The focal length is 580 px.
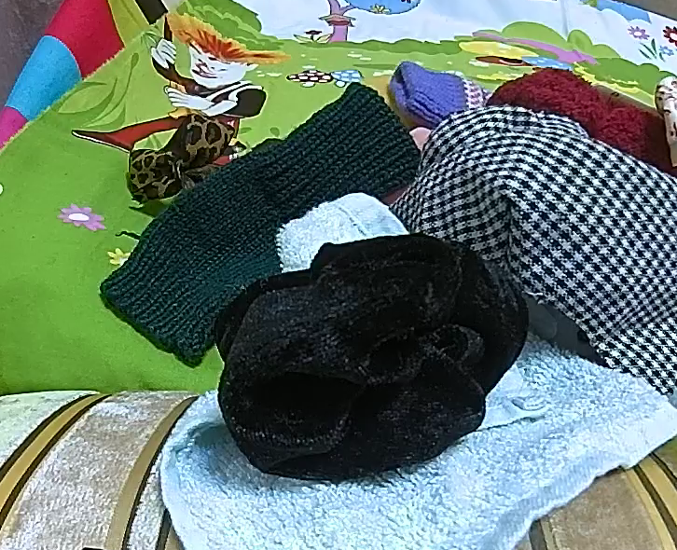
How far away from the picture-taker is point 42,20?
1.853 ft

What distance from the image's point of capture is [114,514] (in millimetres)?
121

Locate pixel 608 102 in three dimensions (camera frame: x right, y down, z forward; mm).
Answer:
(124, -87, 243)

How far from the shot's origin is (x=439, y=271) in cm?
11.7

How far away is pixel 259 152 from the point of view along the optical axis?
26.0cm

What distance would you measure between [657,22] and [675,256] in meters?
0.664

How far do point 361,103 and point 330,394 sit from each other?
0.187m

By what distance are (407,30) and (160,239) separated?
47.0 centimetres

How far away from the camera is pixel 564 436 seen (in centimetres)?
13.4

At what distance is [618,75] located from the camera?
1.866 feet

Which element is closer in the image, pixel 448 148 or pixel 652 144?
pixel 448 148

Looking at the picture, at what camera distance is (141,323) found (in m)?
0.227

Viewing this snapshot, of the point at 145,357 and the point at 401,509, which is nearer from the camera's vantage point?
the point at 401,509

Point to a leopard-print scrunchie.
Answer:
(176, 161)

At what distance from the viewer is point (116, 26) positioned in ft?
1.272

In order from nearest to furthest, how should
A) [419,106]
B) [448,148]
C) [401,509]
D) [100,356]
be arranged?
[401,509]
[448,148]
[100,356]
[419,106]

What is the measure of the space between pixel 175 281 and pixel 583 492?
17.9 cm

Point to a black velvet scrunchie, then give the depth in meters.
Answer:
(363, 350), 0.109 meters

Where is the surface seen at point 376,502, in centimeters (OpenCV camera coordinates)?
(0.8, 4.7, 11.2)
